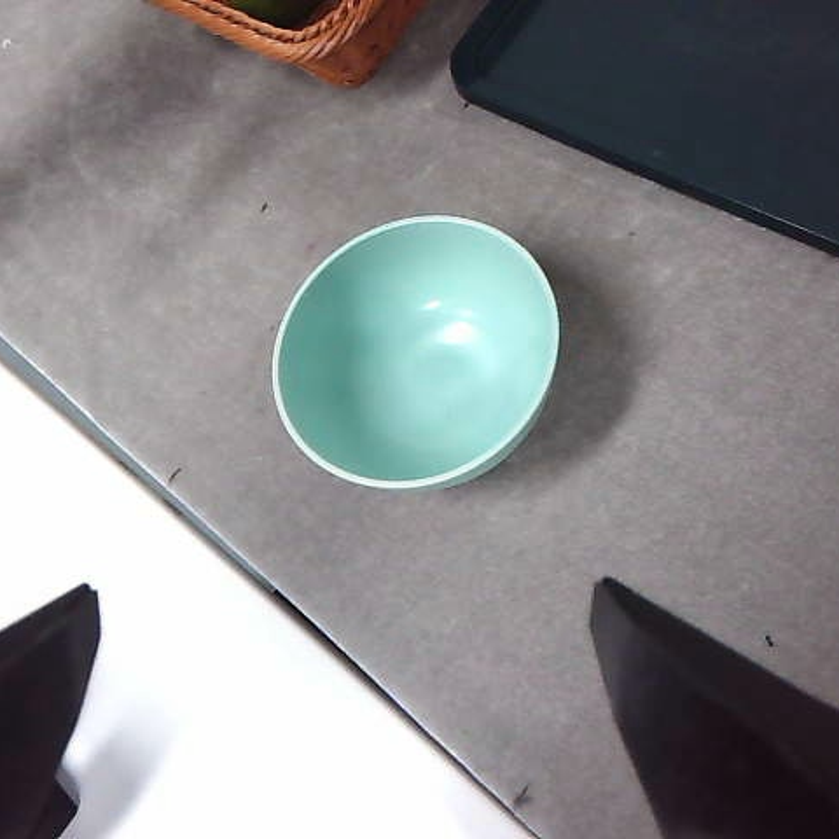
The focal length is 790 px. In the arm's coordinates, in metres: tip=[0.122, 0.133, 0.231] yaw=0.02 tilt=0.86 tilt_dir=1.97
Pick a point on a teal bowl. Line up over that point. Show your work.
Teal bowl: at (415, 350)
Going straight down, the gripper lands at: (566, 702)
Offset right in the image ~ -0.051 m
Offset up in the image ~ 0.155 m
Image right, in the arm's axes = (cos(yaw), sin(yaw)) = (cos(0.02), sin(0.02)) = (1.000, 0.020)
Image up, in the arm's axes = (-sin(yaw), cos(yaw)) = (-0.020, 1.000)
Move = offset right * image right + offset up * image up = -0.051 * (1.000, 0.020) + 0.155 * (-0.020, 1.000) = (-0.054, 0.154) m
Goal = tip + move = (0.122, 0.133) + (-0.054, 0.154) = (0.068, 0.287) m
Distance to move = sqrt((-0.054)**2 + 0.154**2) = 0.163 m
Lined up already (within 0.02 m)? 0.163 >= 0.02, so no
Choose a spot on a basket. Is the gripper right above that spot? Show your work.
Basket: at (341, 48)
Going straight down, the gripper lands at: (566, 702)
Offset right in the image ~ -0.072 m
Offset up in the image ~ 0.313 m
Image right, in the arm's axes = (cos(yaw), sin(yaw)) = (cos(0.02), sin(0.02)) = (1.000, 0.020)
Image up, in the arm's axes = (-sin(yaw), cos(yaw)) = (-0.020, 1.000)
Move = offset right * image right + offset up * image up = -0.072 * (1.000, 0.020) + 0.313 * (-0.020, 1.000) = (-0.078, 0.312) m
Goal = tip + move = (0.122, 0.133) + (-0.078, 0.312) = (0.044, 0.445) m
Distance to move = sqrt((-0.078)**2 + 0.312**2) = 0.322 m
Lined up (within 0.02 m)? 0.322 >= 0.02, so no
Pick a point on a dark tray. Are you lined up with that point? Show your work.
Dark tray: at (754, 105)
Going straight down, the gripper lands at: (566, 702)
Offset right in the image ~ 0.109 m
Offset up in the image ~ 0.247 m
Image right, in the arm's axes = (cos(yaw), sin(yaw)) = (cos(0.02), sin(0.02)) = (1.000, 0.020)
Image up, in the arm's axes = (-sin(yaw), cos(yaw)) = (-0.020, 1.000)
Move = offset right * image right + offset up * image up = 0.109 * (1.000, 0.020) + 0.247 * (-0.020, 1.000) = (0.104, 0.249) m
Goal = tip + move = (0.122, 0.133) + (0.104, 0.249) = (0.226, 0.382) m
Distance to move = sqrt(0.104**2 + 0.249**2) = 0.270 m
Lined up (within 0.02 m)? 0.270 >= 0.02, so no
